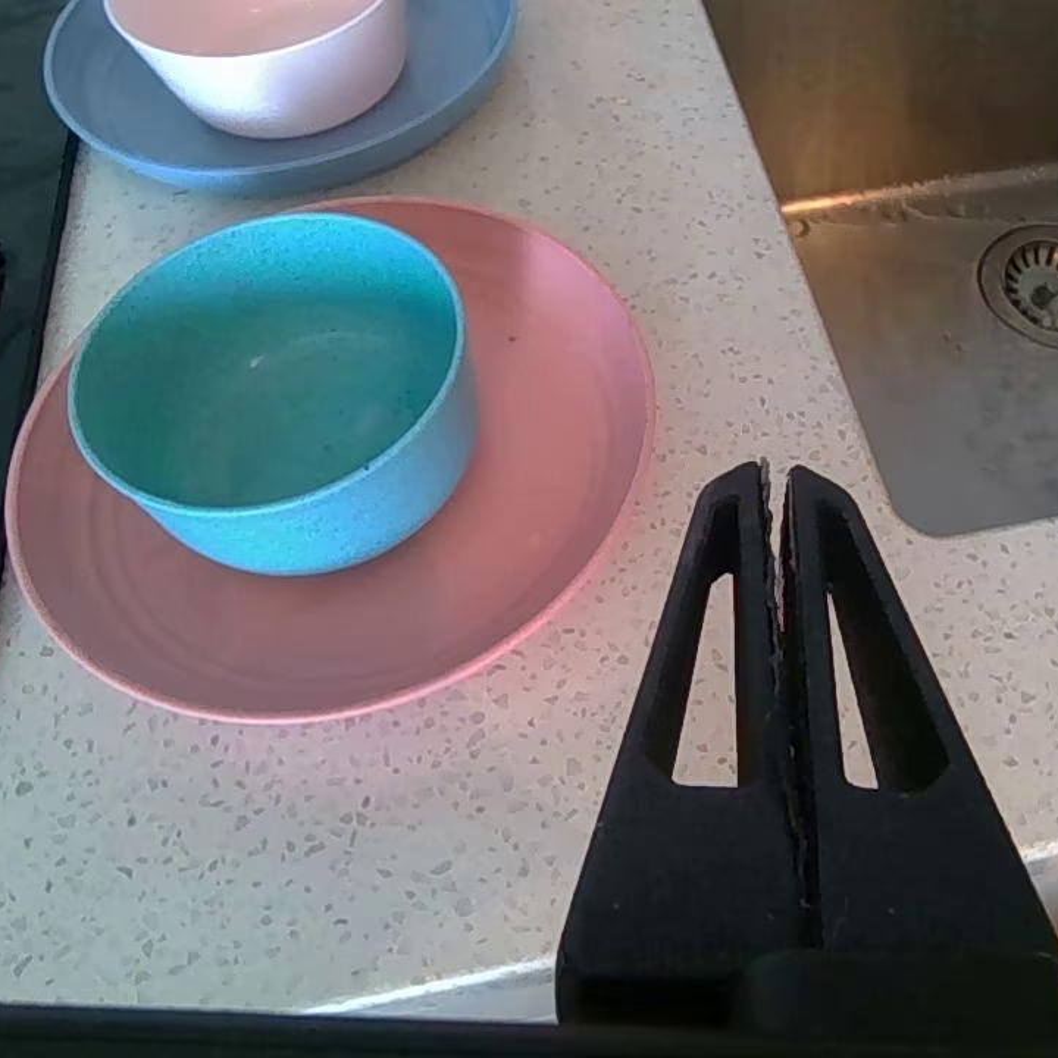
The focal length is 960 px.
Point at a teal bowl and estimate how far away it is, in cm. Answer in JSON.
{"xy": [274, 401], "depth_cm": 32.7}
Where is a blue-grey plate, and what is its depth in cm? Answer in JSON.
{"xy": [122, 112], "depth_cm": 39.4}
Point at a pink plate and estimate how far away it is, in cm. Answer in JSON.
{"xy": [228, 644], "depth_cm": 29.3}
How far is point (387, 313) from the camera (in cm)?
32.3
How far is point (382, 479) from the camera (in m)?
0.260
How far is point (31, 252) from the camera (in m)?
0.377
